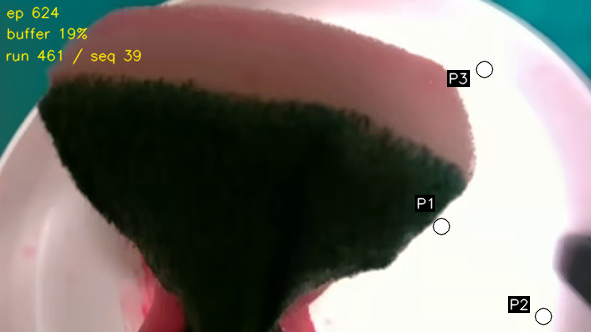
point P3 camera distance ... 155 mm
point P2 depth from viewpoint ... 172 mm
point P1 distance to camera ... 161 mm
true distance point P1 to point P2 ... 48 mm
